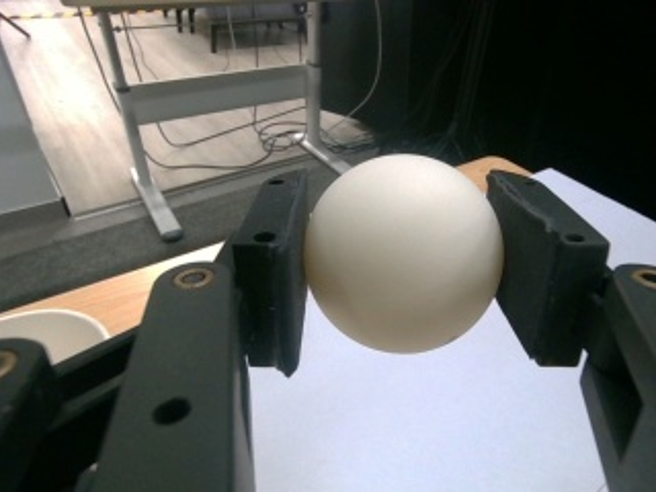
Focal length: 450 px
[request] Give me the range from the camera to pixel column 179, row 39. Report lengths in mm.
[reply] Looks like 3769 mm.
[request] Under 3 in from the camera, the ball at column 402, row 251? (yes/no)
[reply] no
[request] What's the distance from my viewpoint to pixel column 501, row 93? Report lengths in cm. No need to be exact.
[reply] It's 152 cm away.
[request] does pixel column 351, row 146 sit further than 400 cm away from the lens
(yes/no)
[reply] no
